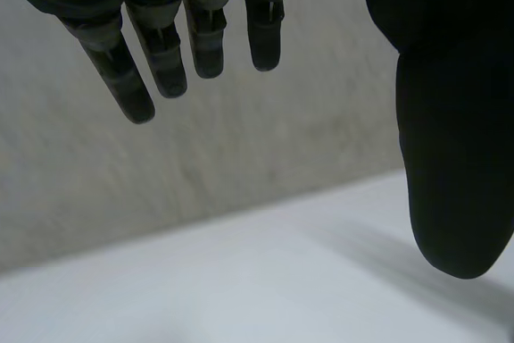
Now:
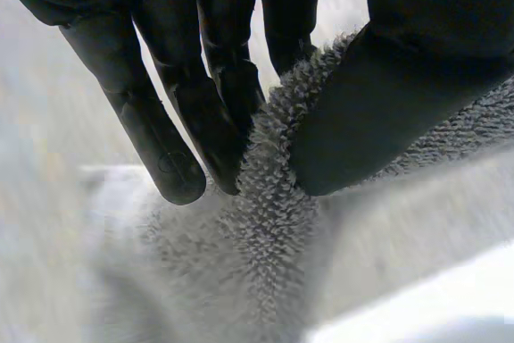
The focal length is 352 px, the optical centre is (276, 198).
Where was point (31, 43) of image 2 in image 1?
out of view
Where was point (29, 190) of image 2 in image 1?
out of view
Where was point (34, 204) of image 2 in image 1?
out of view
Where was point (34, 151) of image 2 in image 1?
out of view
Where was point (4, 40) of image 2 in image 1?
out of view
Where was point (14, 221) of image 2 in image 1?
out of view
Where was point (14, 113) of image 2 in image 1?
out of view
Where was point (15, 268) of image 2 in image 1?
out of view
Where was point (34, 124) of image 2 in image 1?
out of view
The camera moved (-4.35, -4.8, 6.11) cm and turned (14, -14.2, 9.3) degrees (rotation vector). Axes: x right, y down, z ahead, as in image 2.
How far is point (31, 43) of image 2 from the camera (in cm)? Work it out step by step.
Same point in image 1: out of view, so can't triangulate
Estimated depth ≈ 55.5 cm
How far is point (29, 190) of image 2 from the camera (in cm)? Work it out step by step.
Same point in image 1: out of view, so can't triangulate
Estimated depth ≈ 55.4 cm
